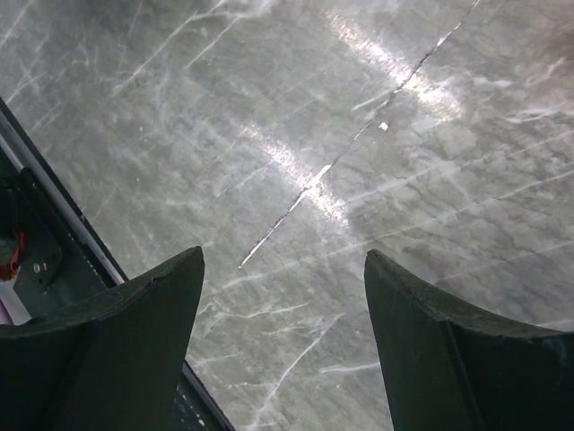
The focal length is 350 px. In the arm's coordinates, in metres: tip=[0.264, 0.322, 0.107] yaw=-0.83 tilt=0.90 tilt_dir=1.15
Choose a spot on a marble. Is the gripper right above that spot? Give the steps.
Marble: pixel (293, 136)
Spot straight below the gripper: (350, 232)
Gap right in the image ~ -0.041 m
Gap up in the image ~ 0.065 m
Image right, in the arm's axes = (cos(yaw), sin(yaw)) = (cos(-0.83), sin(-0.83)) = (0.675, -0.738)
Image up, in the arm's axes = (-sin(yaw), cos(yaw)) = (0.738, 0.675)
Move = gap right * image right + gap up * image up = -0.041 * (0.675, -0.738) + 0.065 * (0.738, 0.675) = (0.020, 0.074) m
New position = tip + move = (0.264, 0.322) + (0.020, 0.074) = (0.284, 0.396) m
Length of the move = sqrt(0.020**2 + 0.074**2) = 0.077 m
Lined up (within 0.02 m)? 0.077 >= 0.02, so no
